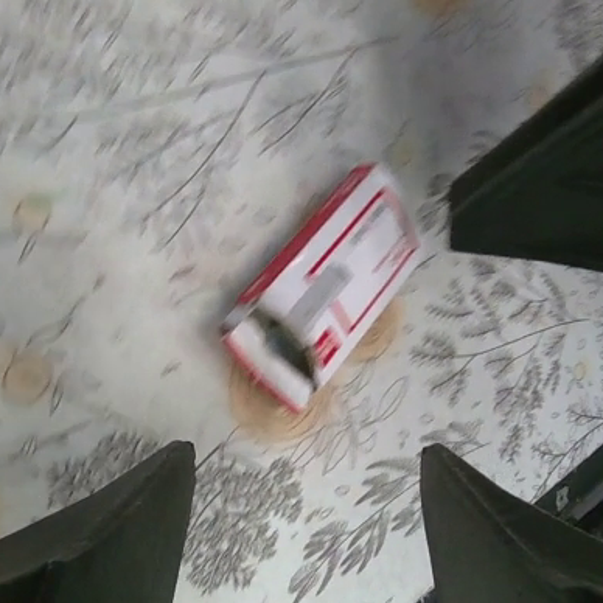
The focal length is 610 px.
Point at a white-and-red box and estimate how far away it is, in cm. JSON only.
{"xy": [292, 327], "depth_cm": 18.2}
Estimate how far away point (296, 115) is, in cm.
19.7
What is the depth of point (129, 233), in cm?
16.8
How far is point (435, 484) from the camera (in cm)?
13.1
